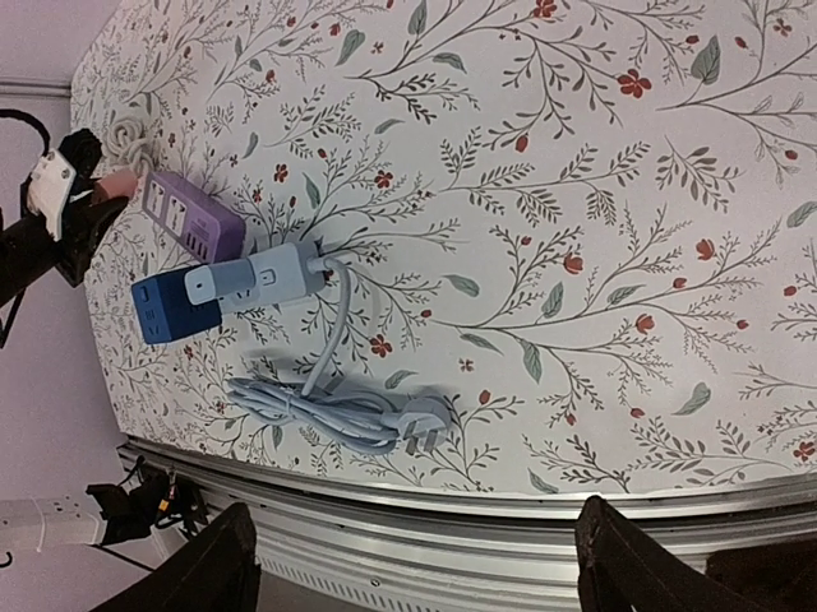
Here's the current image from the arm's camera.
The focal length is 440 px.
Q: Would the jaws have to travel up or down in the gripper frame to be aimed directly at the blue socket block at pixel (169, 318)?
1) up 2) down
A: 2
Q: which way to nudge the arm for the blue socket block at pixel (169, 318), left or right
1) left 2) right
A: 1
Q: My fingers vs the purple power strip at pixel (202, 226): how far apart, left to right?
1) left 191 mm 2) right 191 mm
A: 1
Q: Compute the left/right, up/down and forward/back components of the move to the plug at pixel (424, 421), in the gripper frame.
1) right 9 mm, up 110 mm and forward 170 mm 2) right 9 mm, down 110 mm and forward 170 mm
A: 2
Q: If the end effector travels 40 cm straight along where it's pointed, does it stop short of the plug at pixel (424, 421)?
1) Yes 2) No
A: 2
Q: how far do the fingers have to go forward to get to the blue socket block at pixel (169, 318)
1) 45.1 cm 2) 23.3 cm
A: 2
